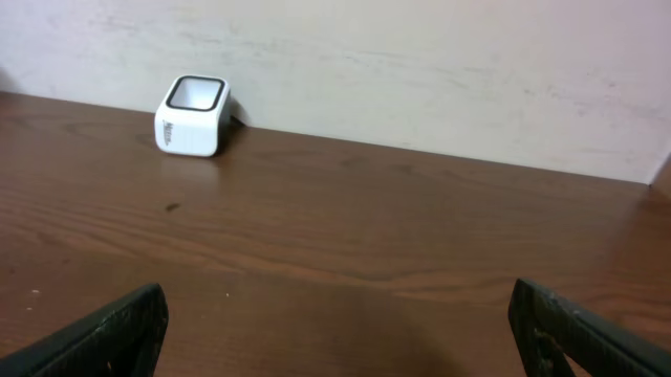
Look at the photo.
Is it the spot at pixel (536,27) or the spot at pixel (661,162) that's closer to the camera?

The spot at pixel (536,27)

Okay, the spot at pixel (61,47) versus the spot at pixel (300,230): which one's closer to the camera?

The spot at pixel (300,230)

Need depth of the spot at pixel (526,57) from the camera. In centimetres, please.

52.0 centimeters

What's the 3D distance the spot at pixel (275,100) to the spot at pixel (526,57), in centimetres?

40.7 centimeters

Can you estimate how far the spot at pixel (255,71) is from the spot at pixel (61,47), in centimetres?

33.6 centimeters

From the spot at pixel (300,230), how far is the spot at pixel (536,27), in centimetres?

45.8 centimeters

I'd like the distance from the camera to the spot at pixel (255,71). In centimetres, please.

56.5 centimeters

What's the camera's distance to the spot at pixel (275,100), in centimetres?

58.7 centimeters

